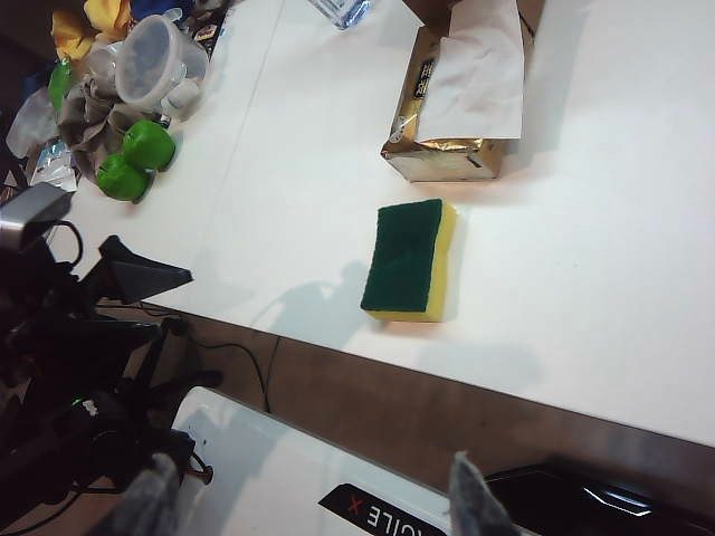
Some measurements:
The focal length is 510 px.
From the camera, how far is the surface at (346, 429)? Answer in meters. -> 1.47 meters or so.
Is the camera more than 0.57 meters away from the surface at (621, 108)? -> No
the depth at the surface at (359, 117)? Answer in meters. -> That's 0.59 meters.
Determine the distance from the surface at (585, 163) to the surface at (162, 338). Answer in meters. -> Roughly 2.14 meters in a straight line.
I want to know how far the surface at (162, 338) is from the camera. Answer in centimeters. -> Roughly 221 centimeters from the viewpoint.
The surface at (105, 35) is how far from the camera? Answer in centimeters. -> 121 centimeters, roughly.
